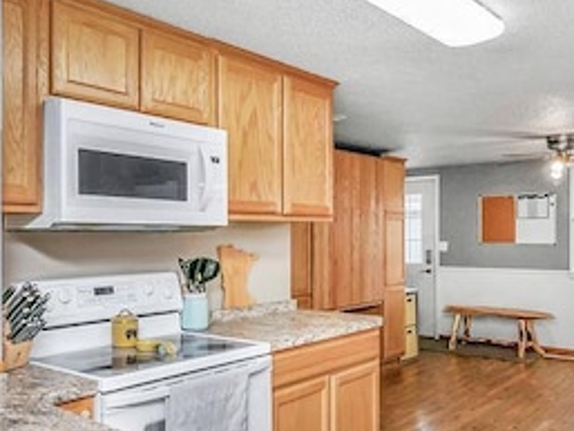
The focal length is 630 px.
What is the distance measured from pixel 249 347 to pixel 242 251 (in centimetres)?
105

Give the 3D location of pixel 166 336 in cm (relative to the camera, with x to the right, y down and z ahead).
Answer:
(-51, 53, 271)

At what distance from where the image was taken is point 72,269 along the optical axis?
8.55ft

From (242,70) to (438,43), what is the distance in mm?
896

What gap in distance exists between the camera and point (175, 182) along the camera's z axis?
8.21ft

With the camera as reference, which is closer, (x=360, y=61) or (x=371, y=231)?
(x=360, y=61)

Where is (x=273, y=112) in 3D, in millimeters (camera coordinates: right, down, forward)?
(-55, -485, 3139)

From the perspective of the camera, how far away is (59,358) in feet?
7.44

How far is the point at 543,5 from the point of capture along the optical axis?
7.78 feet

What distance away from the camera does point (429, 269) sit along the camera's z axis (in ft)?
24.1

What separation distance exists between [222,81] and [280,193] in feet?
1.98

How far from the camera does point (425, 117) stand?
4493 mm

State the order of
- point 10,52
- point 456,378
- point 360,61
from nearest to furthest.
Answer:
point 10,52 < point 360,61 < point 456,378

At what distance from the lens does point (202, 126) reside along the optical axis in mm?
2730

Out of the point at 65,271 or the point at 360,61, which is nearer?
the point at 65,271

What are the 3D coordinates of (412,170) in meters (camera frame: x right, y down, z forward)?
(1.52, -0.51, 7.57)

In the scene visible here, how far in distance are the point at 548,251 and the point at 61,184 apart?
5632mm

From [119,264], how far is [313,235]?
7.22ft

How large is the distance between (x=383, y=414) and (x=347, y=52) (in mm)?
2529

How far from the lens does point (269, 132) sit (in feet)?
10.2

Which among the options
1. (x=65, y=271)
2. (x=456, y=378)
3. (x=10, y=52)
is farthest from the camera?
(x=456, y=378)

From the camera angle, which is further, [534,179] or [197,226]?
[534,179]

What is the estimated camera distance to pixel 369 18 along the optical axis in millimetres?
2566
